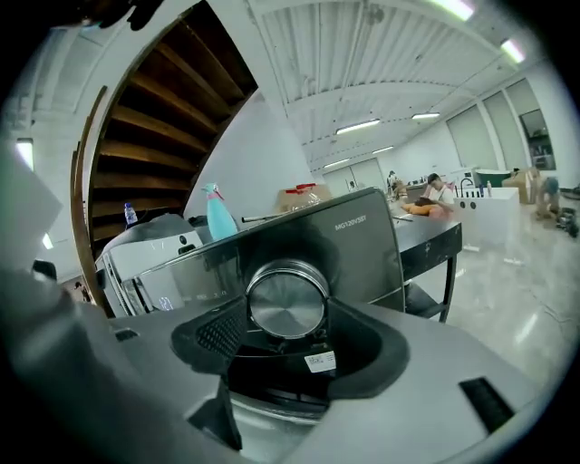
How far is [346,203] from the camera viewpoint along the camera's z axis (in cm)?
10.1

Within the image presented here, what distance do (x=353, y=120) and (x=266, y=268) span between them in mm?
4474

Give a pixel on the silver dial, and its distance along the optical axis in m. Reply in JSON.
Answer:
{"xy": [286, 304], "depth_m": 0.085}

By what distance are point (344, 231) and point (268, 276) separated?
0.216ft

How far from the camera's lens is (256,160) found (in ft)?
5.094

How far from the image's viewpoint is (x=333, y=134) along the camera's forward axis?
356.2 centimetres

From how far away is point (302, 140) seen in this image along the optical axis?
3.583 m

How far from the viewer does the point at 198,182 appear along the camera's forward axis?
158.0 centimetres

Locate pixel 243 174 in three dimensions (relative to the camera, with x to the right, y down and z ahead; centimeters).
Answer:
(-57.9, -68.8, 157.2)

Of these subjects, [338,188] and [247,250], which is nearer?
[247,250]

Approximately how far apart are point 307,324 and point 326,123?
407.4 centimetres

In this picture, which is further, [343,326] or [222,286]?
[222,286]

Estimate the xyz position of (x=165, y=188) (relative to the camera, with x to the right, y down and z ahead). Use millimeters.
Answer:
(-1435, -472, 1209)

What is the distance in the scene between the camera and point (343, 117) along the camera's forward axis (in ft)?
8.870

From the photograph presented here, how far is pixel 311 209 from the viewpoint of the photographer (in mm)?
105

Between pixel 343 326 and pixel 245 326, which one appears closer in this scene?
pixel 343 326

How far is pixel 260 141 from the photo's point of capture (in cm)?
151.2

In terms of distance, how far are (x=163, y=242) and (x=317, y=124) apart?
12.476ft
